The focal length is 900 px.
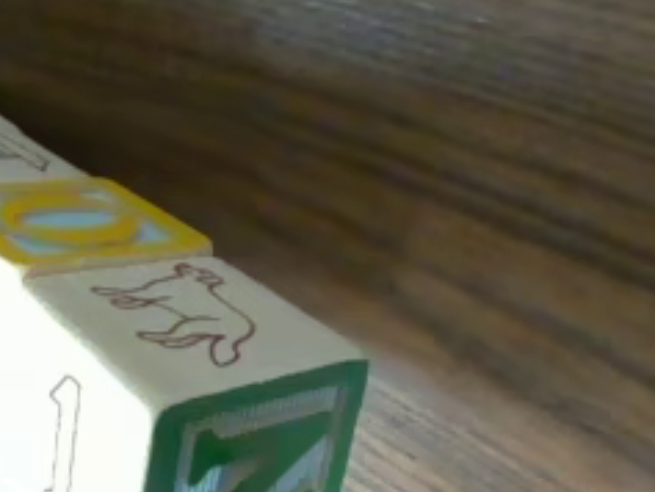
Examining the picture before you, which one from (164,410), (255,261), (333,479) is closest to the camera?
(164,410)

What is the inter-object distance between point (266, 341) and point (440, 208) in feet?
0.12

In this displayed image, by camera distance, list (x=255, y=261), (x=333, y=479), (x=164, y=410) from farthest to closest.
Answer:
(x=255, y=261), (x=333, y=479), (x=164, y=410)

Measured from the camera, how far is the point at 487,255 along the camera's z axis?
12.5cm

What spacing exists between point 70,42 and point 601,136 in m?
0.10

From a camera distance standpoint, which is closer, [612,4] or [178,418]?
[178,418]

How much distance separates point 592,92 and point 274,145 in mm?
50

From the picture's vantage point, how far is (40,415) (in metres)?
0.10

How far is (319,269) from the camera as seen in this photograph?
0.14 metres

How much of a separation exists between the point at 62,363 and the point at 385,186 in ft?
0.18

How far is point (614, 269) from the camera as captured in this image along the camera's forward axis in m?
0.12

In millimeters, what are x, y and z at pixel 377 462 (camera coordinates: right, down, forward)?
(7, 33, 141)

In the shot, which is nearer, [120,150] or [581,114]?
[581,114]

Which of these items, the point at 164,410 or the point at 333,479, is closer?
the point at 164,410

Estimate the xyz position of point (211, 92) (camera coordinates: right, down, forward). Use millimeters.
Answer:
(-20, -26, 149)

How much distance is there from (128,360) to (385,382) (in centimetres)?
5.4

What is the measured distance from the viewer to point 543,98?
11.7 cm

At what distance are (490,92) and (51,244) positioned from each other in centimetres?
6.1

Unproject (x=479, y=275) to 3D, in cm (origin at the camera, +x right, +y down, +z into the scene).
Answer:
(2.1, 0.4, 12.6)

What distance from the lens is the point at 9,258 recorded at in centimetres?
10.8

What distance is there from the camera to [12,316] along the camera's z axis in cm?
10.5

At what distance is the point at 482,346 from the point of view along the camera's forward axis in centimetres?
12.7

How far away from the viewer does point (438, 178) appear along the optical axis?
0.13 metres
